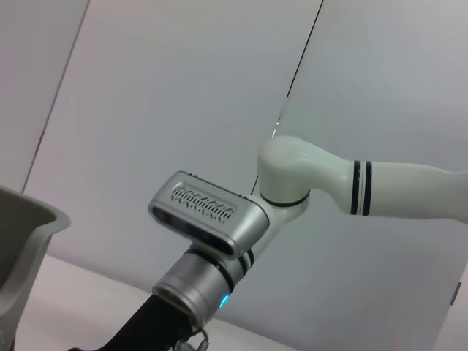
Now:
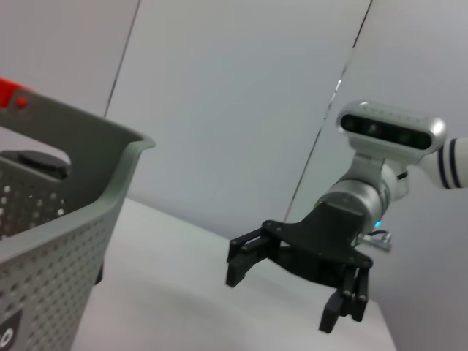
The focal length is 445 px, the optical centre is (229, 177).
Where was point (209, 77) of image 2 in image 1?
[143, 129]
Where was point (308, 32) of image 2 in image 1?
[241, 87]
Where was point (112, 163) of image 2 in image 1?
[21, 242]
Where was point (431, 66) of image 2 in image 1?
[359, 121]
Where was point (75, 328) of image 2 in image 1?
out of view
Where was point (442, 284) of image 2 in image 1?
[378, 334]
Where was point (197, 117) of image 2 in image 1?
[130, 169]
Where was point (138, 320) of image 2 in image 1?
out of view
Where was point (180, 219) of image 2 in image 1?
[112, 277]
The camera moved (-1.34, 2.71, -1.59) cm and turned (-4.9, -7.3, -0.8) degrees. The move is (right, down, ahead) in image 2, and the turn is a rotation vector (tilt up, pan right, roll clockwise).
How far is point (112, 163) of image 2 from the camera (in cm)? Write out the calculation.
Match in image 1: (21, 242)
Lens distortion: small
Corrected for the turn = (21, 242) rotated by (4.9, 7.3, 0.8) degrees = (87, 199)
Disparity in y = 199 - 163 = 36 px
Pixels from centre = 199 - 177 = 22 px
Depth = (focal length × move down - pixels from centre × move ahead) / disparity = (445 × 2.71 - 22 × (-1.59)) / 36 = (1205.95 - (-34.98)) / 36 = 1240.93 / 36 = 34.5 cm
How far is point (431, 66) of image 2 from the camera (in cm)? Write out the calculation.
Match in image 1: (359, 121)
Lens distortion: small
Corrected for the turn = (359, 121) rotated by (4.9, 7.3, 0.8) degrees = (427, 80)
Disparity in y = 80 - 66 = 14 px
Pixels from centre = 80 - 177 = -97 px
Depth = (focal length × move down - pixels from centre × move ahead) / disparity = (445 × 2.71 - (-97) × (-1.59)) / 14 = (1205.95 - 154.23) / 14 = 1051.72 / 14 = 75.1 cm
